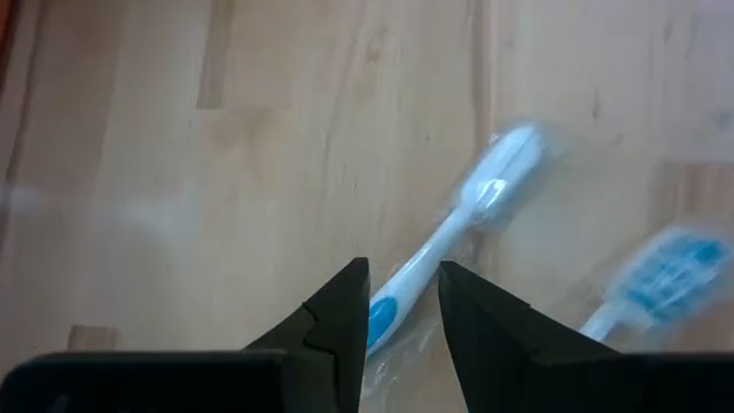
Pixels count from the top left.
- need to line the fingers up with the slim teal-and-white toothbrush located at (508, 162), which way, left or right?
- right
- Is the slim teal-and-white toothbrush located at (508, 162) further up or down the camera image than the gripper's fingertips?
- up
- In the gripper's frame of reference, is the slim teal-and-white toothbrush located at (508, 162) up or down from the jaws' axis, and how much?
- 26 millimetres up
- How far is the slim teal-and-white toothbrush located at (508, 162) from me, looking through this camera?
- 132 millimetres
